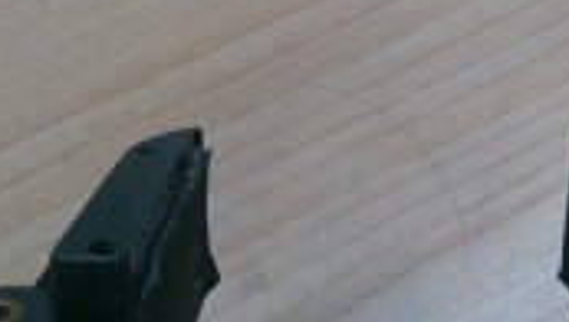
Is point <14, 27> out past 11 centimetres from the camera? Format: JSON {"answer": true}
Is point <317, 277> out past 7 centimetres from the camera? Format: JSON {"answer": true}
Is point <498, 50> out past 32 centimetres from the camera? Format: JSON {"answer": false}
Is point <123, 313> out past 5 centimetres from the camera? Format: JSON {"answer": true}
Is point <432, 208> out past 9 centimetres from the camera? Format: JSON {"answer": true}
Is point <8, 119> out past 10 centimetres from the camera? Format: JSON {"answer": true}
